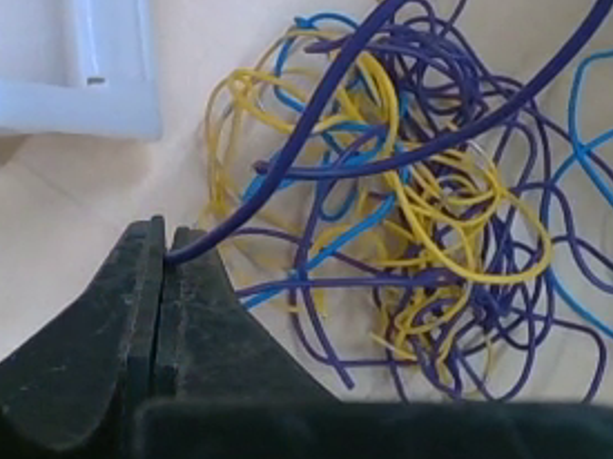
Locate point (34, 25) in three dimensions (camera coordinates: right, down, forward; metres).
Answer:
(-0.086, -0.064, 0.264)

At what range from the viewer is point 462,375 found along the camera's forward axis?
0.936 feet

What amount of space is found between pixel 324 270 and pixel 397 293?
0.023m

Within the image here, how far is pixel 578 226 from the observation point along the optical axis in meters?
0.300

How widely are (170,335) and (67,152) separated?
18.3 cm

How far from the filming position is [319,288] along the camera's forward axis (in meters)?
0.276

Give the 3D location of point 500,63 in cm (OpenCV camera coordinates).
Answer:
(6.4, -5.6, 29.8)

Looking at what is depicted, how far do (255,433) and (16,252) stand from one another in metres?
0.242

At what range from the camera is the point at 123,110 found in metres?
0.227

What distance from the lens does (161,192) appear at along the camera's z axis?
0.270m

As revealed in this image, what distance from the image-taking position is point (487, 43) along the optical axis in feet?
0.975

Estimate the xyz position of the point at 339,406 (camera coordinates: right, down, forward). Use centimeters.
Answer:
(0.1, 0.7, 3.5)

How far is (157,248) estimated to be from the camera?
128mm

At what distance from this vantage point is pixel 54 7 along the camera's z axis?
0.267 meters

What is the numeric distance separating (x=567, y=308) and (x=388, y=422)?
0.903 ft

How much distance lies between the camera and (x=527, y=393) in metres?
0.292

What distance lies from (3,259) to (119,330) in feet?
0.585
